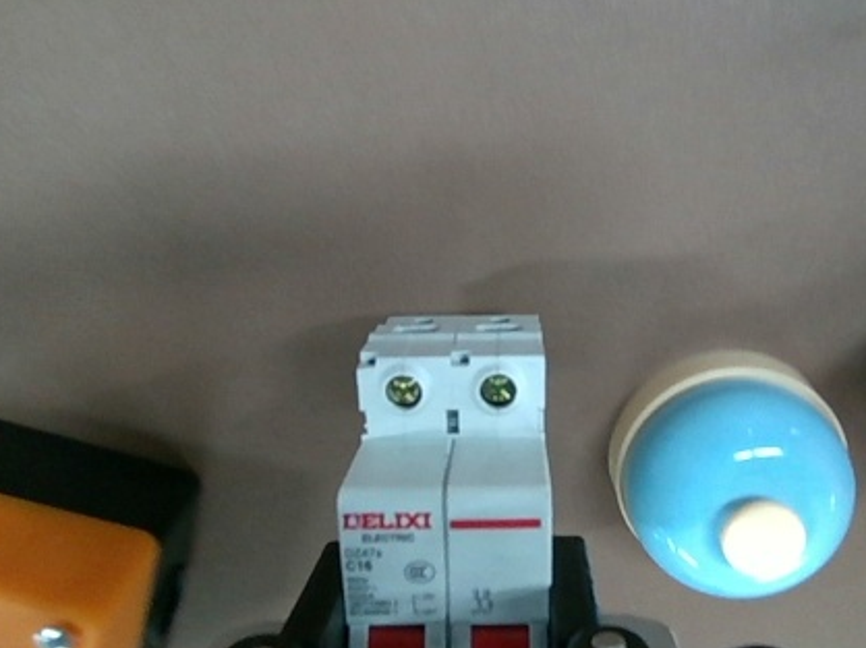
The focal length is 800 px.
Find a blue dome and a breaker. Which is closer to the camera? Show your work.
Blue dome: at (734, 479), depth ≈ 18.6 cm
Breaker: at (450, 483), depth ≈ 14.2 cm
Comparison: 14.2 < 18.6
Closer to the camera: breaker
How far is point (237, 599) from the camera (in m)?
0.24
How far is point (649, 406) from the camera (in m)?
0.21
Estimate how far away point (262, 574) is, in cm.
24.1
